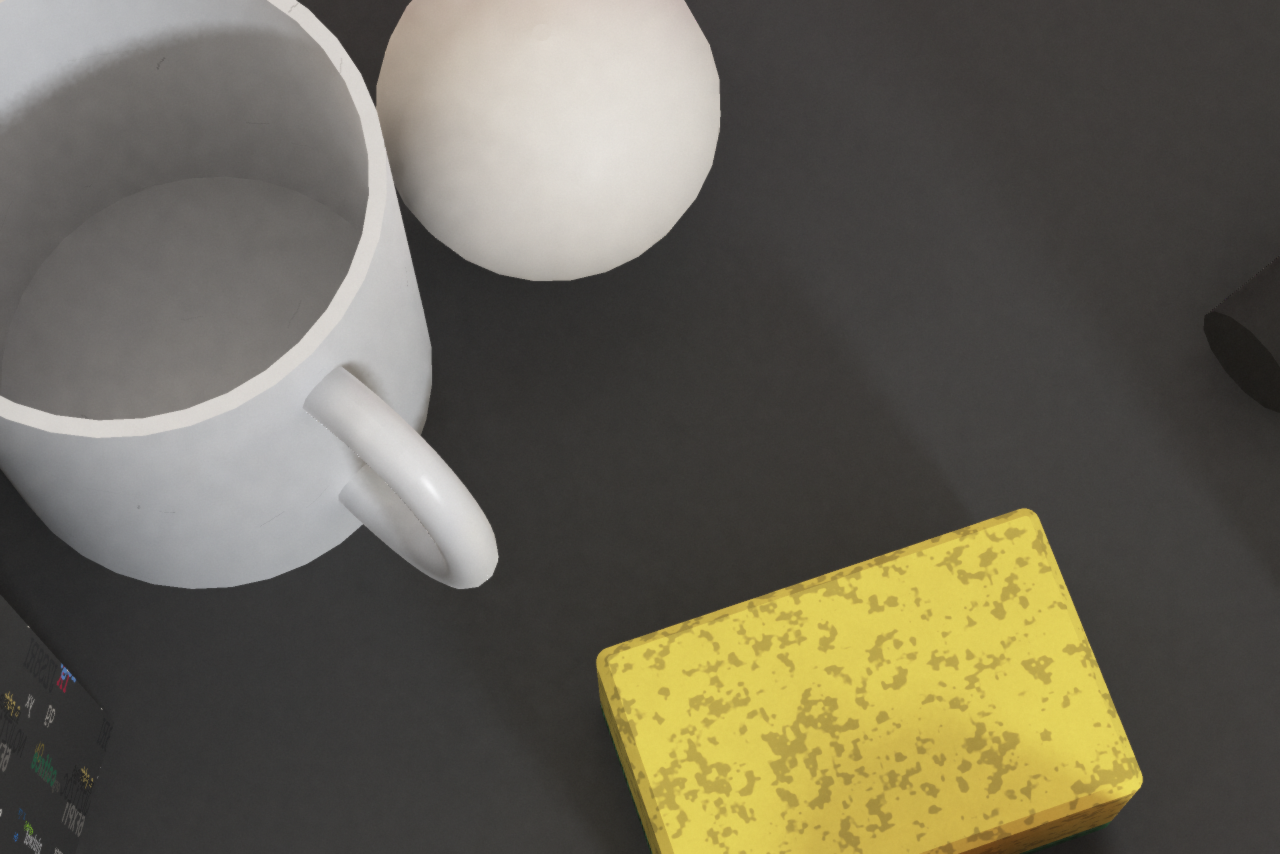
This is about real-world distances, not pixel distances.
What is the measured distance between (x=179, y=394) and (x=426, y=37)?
0.091m

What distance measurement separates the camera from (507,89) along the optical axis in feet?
1.692

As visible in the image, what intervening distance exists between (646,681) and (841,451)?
0.258 feet

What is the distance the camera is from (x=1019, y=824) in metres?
0.499

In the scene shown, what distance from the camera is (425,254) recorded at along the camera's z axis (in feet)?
1.887

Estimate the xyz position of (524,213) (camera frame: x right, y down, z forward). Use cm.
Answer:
(-2.1, -4.0, 52.4)

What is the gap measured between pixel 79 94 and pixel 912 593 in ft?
0.591

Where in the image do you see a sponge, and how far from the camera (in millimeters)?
(877, 710), 504 millimeters

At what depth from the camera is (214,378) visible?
0.563 metres

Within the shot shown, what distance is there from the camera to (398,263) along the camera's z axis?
49.8 cm

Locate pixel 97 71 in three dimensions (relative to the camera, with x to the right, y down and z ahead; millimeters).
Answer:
(-100, -66, 523)

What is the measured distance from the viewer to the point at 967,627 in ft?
1.669

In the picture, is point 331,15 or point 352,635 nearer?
point 352,635

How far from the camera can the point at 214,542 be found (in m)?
0.524

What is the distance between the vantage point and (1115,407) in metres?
0.564

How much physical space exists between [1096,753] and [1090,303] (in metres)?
0.108

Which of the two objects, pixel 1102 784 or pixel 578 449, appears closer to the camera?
pixel 1102 784

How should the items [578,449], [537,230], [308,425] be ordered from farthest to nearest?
1. [578,449]
2. [537,230]
3. [308,425]
